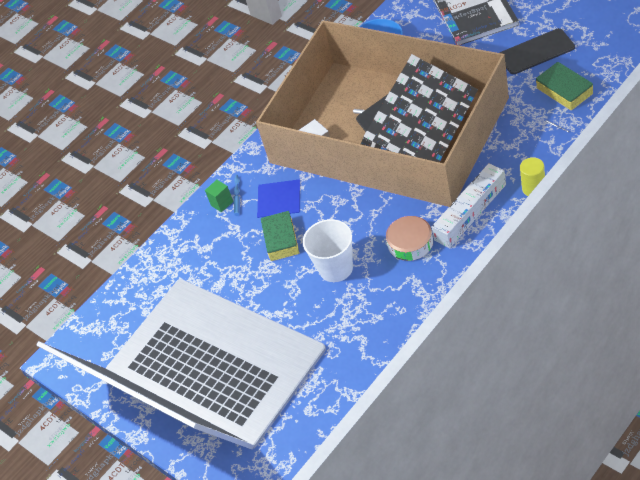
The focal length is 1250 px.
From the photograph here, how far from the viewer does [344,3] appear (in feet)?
13.238

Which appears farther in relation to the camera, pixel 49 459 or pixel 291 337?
pixel 49 459

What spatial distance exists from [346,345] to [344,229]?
21.6 centimetres

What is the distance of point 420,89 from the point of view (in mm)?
2439

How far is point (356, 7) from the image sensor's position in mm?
4011

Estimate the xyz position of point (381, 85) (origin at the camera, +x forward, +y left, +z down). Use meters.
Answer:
(2.604, -0.128, -0.322)

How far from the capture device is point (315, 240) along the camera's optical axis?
2304 millimetres

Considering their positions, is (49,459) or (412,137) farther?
(49,459)

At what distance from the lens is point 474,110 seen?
2347 millimetres

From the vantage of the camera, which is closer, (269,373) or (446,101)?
(269,373)

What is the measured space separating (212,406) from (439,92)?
76.3cm

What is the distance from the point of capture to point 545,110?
8.124 feet

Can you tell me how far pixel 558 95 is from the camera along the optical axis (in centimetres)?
246.4

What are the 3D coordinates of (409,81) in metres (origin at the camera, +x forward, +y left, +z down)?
(2.443, -0.175, -0.309)

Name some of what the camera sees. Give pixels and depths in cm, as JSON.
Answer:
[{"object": "box", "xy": [420, 112], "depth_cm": 241.3}, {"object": "block", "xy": [219, 195], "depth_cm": 244.2}]

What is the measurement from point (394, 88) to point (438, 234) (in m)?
0.320

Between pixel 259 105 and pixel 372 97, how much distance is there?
1268mm

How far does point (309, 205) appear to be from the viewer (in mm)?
2440
